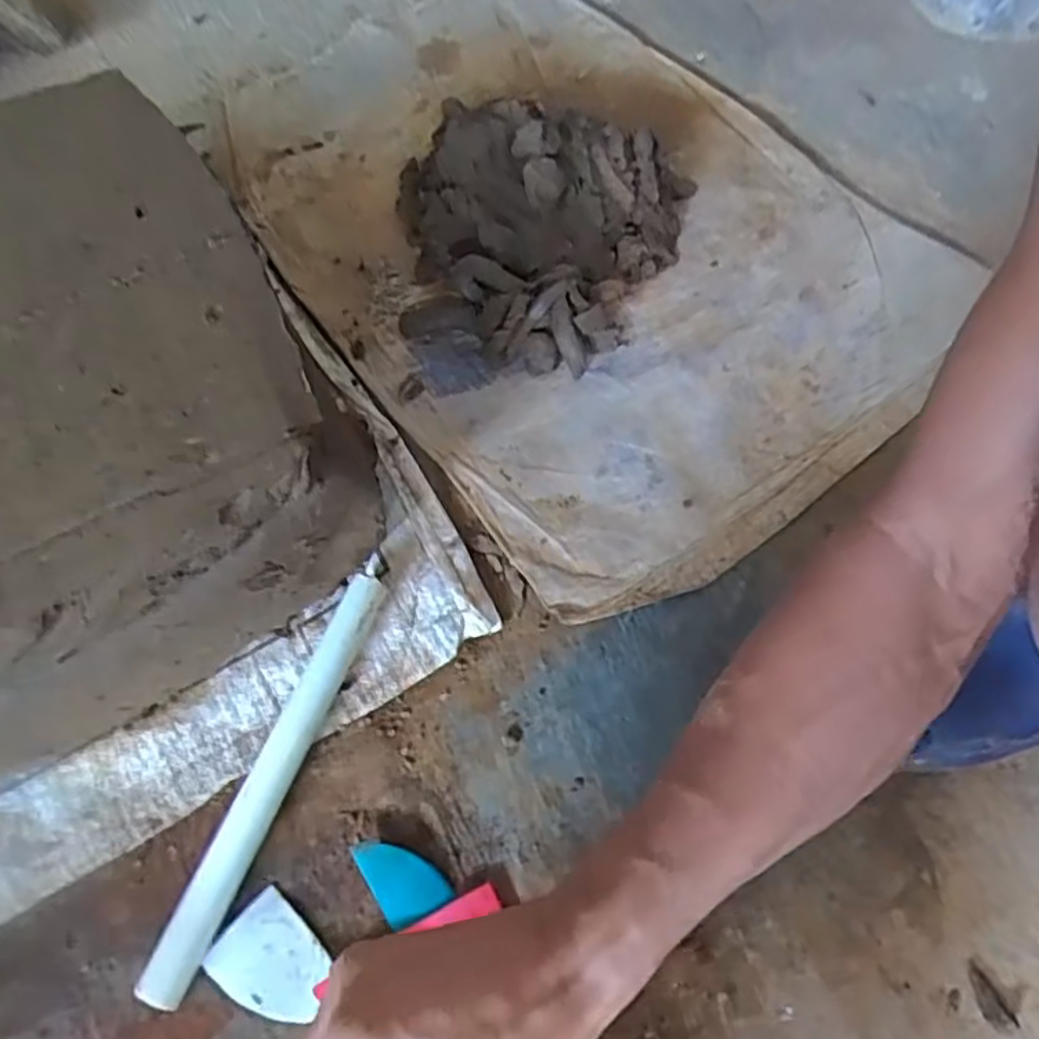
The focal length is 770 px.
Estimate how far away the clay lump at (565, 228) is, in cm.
64.3
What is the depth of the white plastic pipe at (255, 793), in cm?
48.4
